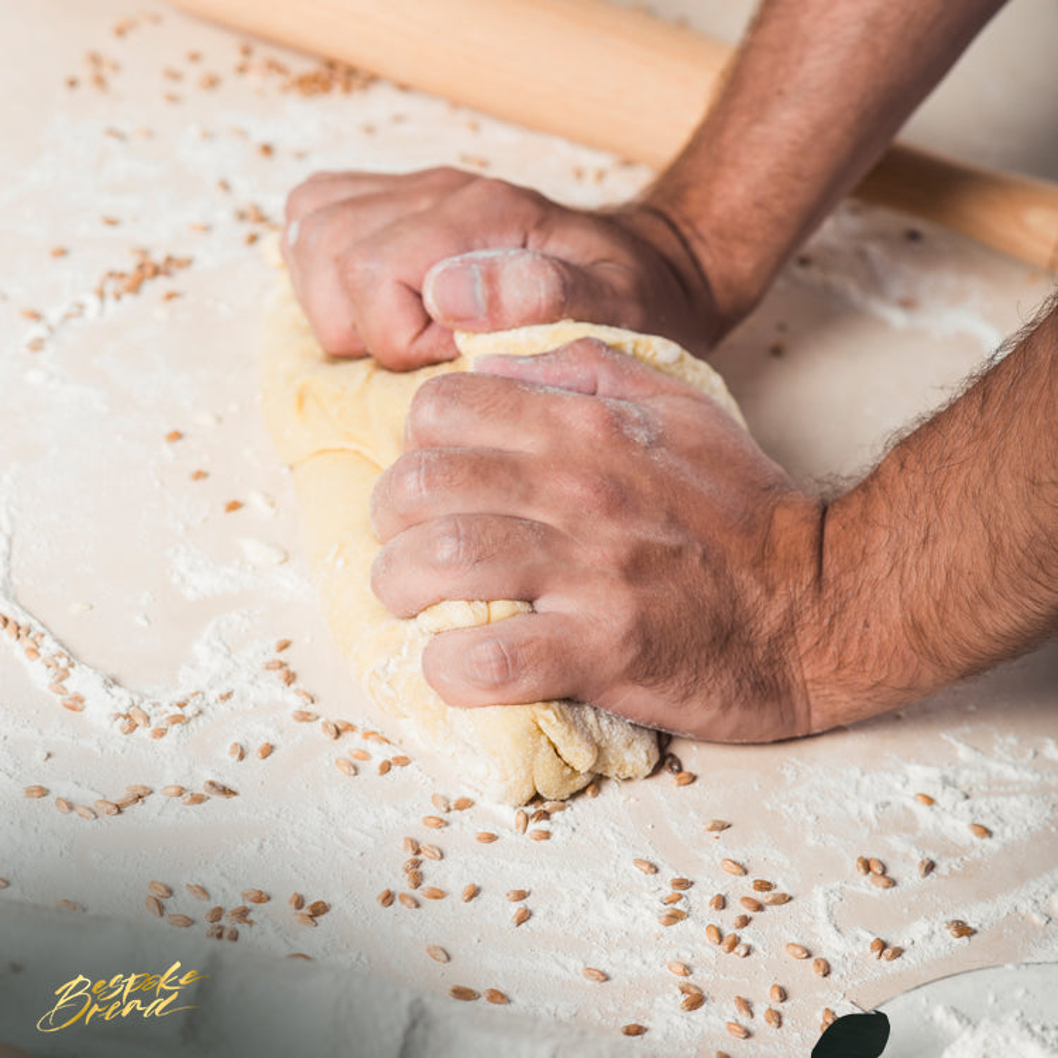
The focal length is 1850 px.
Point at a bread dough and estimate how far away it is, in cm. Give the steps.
Pixel: (343, 550)
Endpoints: (288, 284), (542, 796)
Size in the image = sqrt((542 - 288)^2 + (796 - 284)^2) = 572 px
Real size: about 16.5 cm
Depth = focal length * real size / size in the image = 1850 * 16.5 / 572 = 53.4 cm
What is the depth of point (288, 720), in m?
0.521
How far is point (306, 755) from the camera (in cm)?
51.2
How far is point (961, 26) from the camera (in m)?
0.638
